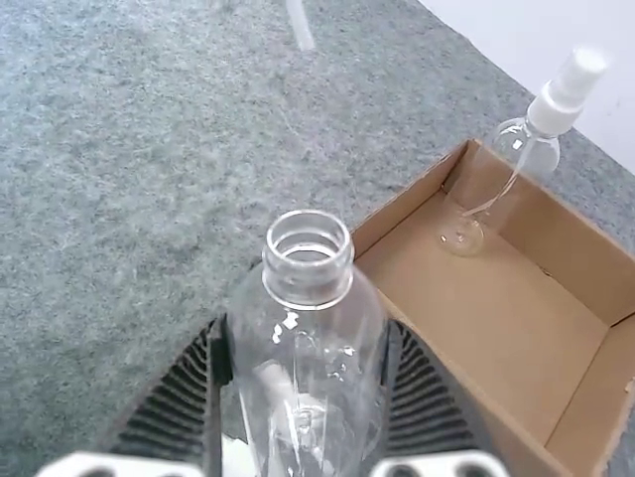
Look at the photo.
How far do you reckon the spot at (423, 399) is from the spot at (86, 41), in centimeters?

47.7

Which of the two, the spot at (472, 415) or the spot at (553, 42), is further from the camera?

spot at (553, 42)

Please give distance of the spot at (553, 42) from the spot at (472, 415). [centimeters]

52.5

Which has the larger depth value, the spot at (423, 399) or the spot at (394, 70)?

spot at (394, 70)

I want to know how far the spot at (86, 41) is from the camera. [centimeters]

43.3

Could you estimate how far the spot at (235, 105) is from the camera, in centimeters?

42.3

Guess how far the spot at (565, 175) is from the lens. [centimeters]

48.8

